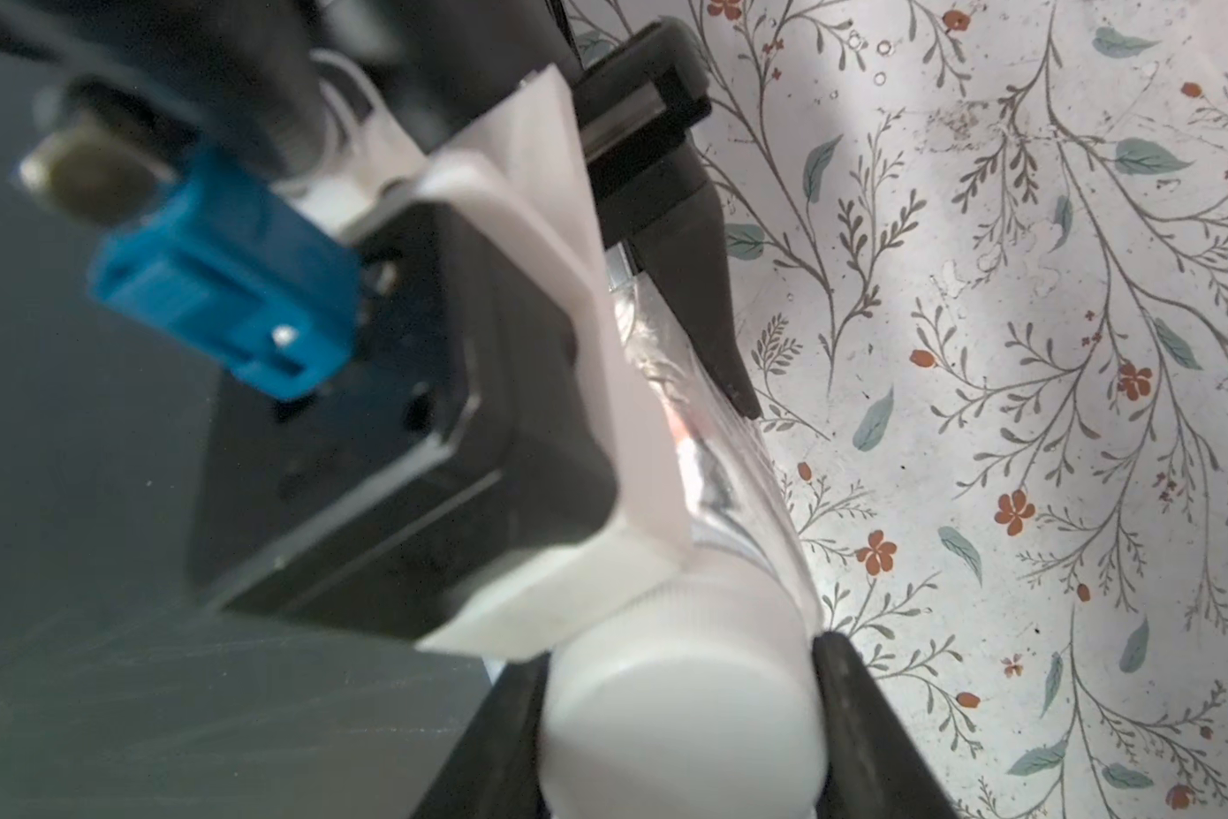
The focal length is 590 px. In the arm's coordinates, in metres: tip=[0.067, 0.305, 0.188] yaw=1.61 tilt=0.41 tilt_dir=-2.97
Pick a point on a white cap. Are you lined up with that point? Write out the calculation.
White cap: at (681, 746)
Spot straight below the gripper: (686, 674)
Gap right in the image ≈ 0.000 m
Gap up in the image ≈ 0.004 m
Image right, in the arm's axes = (cos(yaw), sin(yaw)) = (cos(1.61), sin(1.61)) = (-0.039, 0.999)
Image up, in the arm's axes = (-sin(yaw), cos(yaw)) = (-0.999, -0.039)
Move = gap right × image right + gap up × image up = 0.000 × (-0.039, 0.999) + 0.004 × (-0.999, -0.039) = (-0.004, 0.000) m
Target = tip + move = (0.067, 0.305) + (-0.004, 0.000) = (0.063, 0.305) m
Distance to move = √((-0.004)² + 0.000²) = 0.004 m
Lined up (within 0.02 m)? 0.004 < 0.02, so yes
